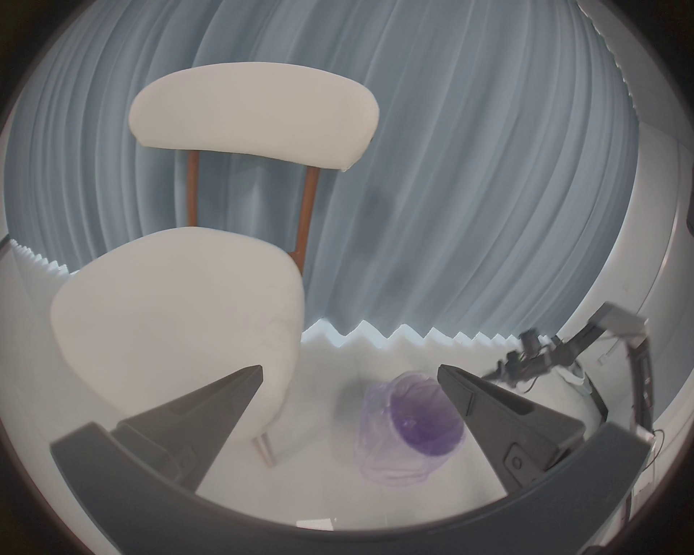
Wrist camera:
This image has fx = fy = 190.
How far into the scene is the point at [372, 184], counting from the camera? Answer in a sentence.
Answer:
The distance between the lens and the point at [372, 184] is 48.6 centimetres.
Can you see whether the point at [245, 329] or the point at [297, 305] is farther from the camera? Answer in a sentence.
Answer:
Checking the point at [245, 329] against the point at [297, 305], the farther from the camera turns out to be the point at [297, 305].
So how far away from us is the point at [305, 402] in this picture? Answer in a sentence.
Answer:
The point at [305, 402] appears at a camera distance of 52.5 centimetres.
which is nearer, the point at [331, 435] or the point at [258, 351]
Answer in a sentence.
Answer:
From the camera's viewpoint, the closer of the point at [331, 435] and the point at [258, 351] is the point at [258, 351].
